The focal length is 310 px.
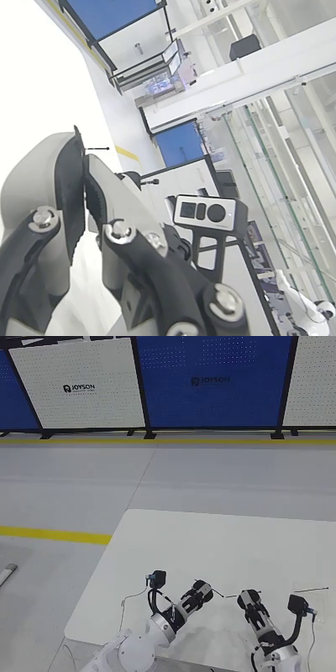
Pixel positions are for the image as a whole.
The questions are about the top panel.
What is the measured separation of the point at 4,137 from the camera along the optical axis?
275mm

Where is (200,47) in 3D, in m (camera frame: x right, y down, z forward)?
(0.515, -2.011, 5.072)

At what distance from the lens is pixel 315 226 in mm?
5499

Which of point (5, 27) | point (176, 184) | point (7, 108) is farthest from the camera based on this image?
point (176, 184)

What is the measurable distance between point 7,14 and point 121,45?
11.936 ft

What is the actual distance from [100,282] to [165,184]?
98.6 centimetres

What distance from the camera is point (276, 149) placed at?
18.206ft

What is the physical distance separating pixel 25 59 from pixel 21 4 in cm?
12.0

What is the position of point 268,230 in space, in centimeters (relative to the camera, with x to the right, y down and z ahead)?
(158.3, 102.8, 557.0)

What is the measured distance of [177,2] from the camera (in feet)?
15.534

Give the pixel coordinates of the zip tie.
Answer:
[97, 148]

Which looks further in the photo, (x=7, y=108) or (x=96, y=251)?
(x=96, y=251)

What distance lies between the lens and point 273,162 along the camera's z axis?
558.6 centimetres

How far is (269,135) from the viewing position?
18.212ft

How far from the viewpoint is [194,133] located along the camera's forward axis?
5.007m

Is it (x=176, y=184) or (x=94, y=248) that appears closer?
(x=94, y=248)

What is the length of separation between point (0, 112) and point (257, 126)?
5.634 m

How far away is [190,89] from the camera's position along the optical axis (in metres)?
4.514
